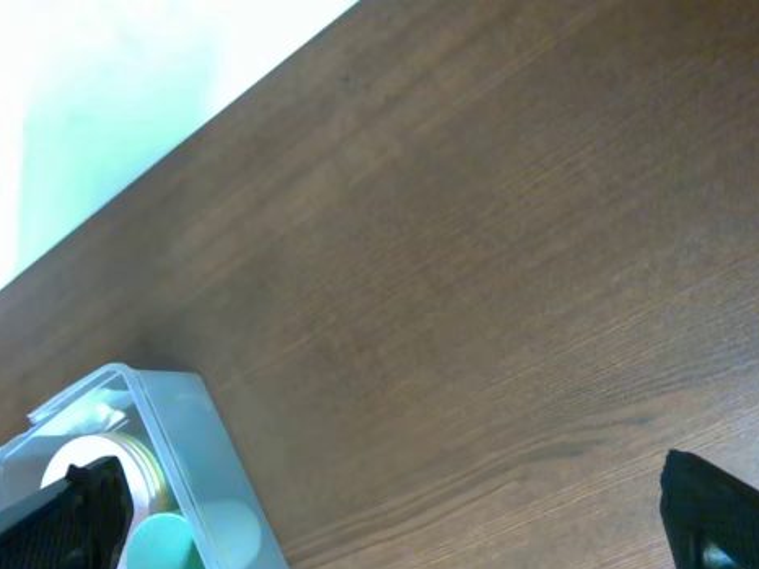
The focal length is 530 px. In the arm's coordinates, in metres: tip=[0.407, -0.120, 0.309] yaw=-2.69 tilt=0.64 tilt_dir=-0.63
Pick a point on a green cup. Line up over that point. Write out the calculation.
Green cup: pixel (162, 561)
Spot straight below the gripper: (526, 390)
Error right in the picture ≈ -0.268 m
Error up in the picture ≈ -0.131 m
Picture right, in the arm's axes = (cos(yaw), sin(yaw)) = (cos(-2.69), sin(-2.69)) = (-0.900, -0.436)
Picture up, in the arm's axes = (-sin(yaw), cos(yaw)) = (0.436, -0.900)
Move = error right × picture right + error up × picture up = -0.268 × (-0.900, -0.436) + (-0.131) × (0.436, -0.900) = (0.184, 0.235) m
New position = tip + move = (0.407, -0.120) + (0.184, 0.235) = (0.591, 0.115) m
Distance to move = √(0.184² + 0.235²) = 0.298 m
Lined up to begin with (within 0.02 m)? 0.298 ≥ 0.02, so no
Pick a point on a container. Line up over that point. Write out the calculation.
Container: pixel (144, 405)
Spot straight below the gripper: (526, 390)
Error right in the picture ≈ -0.273 m
Error up in the picture ≈ -0.012 m
Picture right, in the arm's axes = (cos(yaw), sin(yaw)) = (cos(-2.69), sin(-2.69)) = (-0.900, -0.436)
Picture up, in the arm's axes = (-sin(yaw), cos(yaw)) = (0.436, -0.900)
Move = error right × picture right + error up × picture up = -0.273 × (-0.900, -0.436) + (-0.012) × (0.436, -0.900) = (0.240, 0.130) m
New position = tip + move = (0.407, -0.120) + (0.240, 0.130) = (0.647, 0.010) m
Distance to move = √(0.240² + 0.130²) = 0.273 m
Lined up to begin with (within 0.02 m)? 0.273 ≥ 0.02, so no
